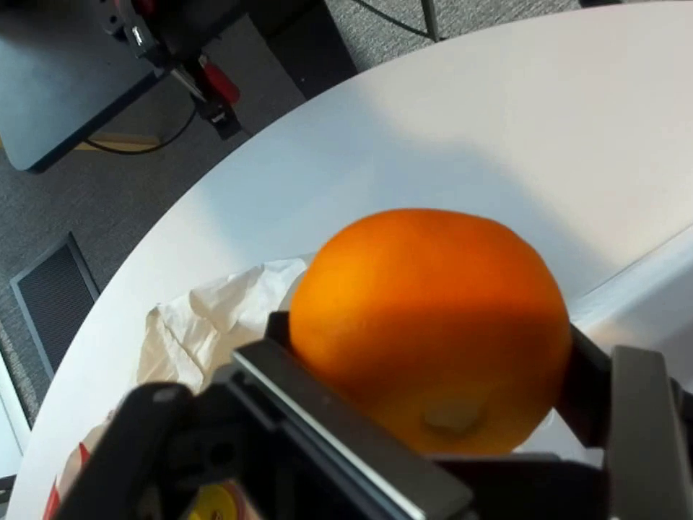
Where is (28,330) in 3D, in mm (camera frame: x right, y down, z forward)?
(-869, 193, 1402)

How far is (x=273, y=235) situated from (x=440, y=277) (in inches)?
13.05

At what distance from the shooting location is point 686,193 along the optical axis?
372 mm

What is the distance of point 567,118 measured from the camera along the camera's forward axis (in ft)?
1.31

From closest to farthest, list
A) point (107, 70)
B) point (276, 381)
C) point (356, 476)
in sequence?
point (356, 476) < point (276, 381) < point (107, 70)

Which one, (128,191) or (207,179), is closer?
(207,179)

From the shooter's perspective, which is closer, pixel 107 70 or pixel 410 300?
pixel 410 300

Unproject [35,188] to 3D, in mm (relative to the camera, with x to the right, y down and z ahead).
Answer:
(-898, -205, 1483)

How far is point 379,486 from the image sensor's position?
0.252 feet

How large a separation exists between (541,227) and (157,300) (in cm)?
32.6

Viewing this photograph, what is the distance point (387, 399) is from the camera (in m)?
0.13

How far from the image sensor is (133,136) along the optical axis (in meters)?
1.37

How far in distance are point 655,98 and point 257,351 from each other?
1.250 feet

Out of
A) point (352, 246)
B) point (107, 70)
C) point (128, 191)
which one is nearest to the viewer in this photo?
point (352, 246)

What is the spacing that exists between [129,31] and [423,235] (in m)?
0.41

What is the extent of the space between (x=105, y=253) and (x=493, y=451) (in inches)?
55.56

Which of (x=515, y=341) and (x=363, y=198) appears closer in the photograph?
(x=515, y=341)

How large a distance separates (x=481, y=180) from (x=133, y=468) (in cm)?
36.7

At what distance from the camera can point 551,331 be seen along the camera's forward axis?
0.428 feet

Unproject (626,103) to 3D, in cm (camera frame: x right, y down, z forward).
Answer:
(19.9, -11.2, 39.1)

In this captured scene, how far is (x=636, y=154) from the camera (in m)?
0.38

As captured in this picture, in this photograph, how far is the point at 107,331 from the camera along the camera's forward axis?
1.571ft

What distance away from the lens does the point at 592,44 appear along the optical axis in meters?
0.40
